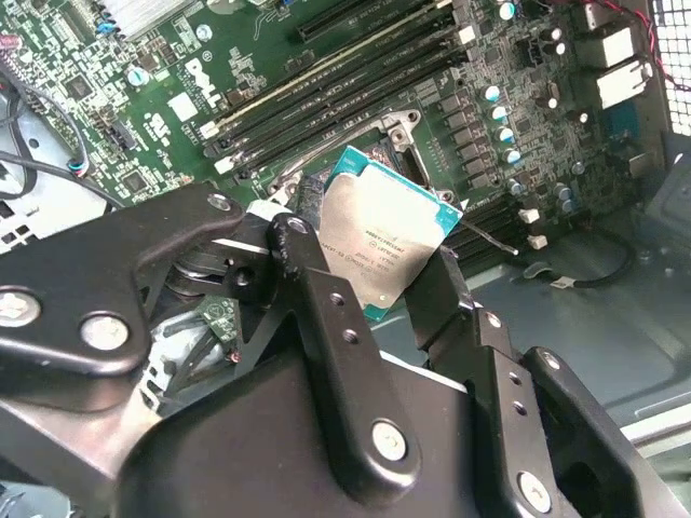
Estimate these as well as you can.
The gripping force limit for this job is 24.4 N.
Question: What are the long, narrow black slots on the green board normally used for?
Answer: They normally hold memory modules that plug into the board.

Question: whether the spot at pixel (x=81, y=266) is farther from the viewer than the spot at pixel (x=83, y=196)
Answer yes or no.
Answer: no

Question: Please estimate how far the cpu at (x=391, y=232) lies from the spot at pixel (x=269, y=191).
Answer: roughly 15.1 cm

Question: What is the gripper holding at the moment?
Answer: A computer processor chip

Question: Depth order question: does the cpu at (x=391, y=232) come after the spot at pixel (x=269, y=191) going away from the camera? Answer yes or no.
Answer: no

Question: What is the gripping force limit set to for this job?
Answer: The gripping force limit is 24.4 N.

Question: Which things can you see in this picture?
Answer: Gripper, processor, motherboard, memory slots, cables, metal case

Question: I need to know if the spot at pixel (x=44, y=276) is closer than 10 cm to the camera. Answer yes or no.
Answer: yes

